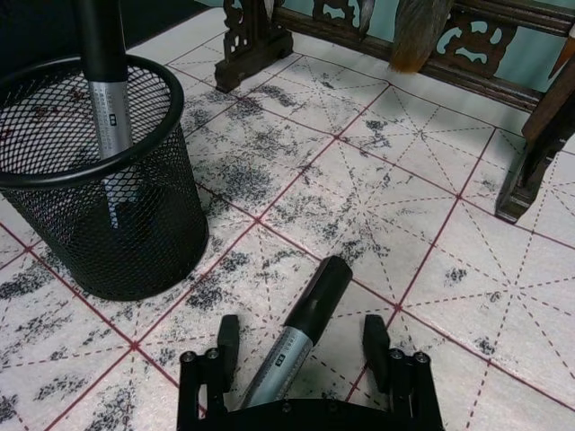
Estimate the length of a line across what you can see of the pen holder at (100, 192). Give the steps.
True size: about 12.5 cm
Edge pixels: (76, 59), (120, 299)
Apparent size = sqrt((120 - 76)^2 + (299 - 59)^2) = 244 px
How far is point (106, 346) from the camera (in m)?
0.178
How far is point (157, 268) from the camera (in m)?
0.184
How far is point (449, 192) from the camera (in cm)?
24.8
